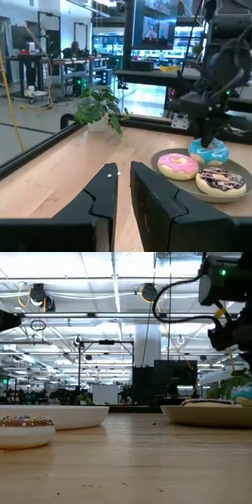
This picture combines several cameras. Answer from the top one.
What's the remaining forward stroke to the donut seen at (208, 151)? 328 millimeters
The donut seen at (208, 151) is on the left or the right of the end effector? right
